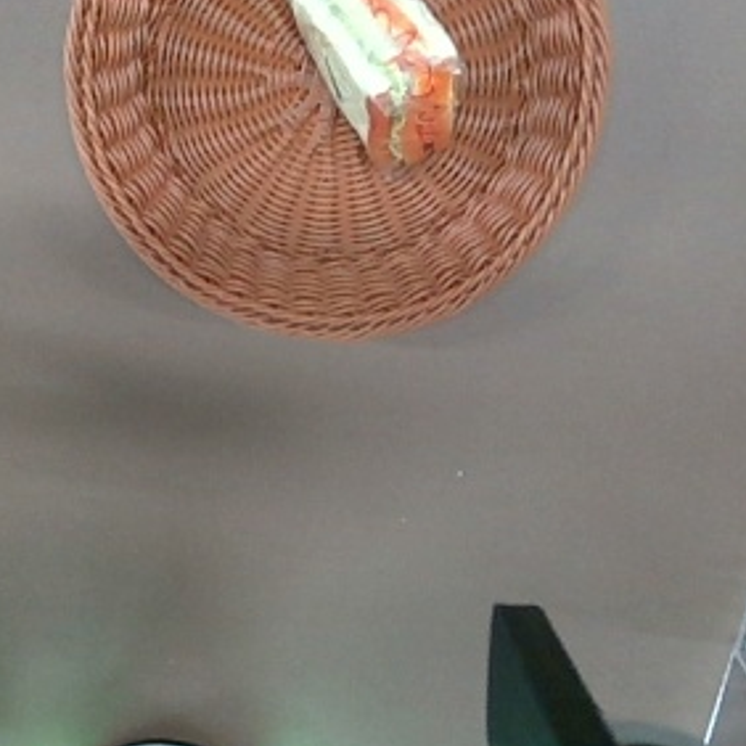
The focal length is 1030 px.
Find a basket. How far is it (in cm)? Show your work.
Location: (189, 210)
Endpoints: (64, 62), (609, 62)
Size in pixels = 609 - 64 = 545 px
True size ≈ 29.3 cm
Depth = focal length * true size / size in pixels = 1030 * 29.3 / 545 = 55.4 cm
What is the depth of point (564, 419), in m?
0.65
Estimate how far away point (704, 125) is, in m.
0.60
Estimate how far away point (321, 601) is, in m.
0.70
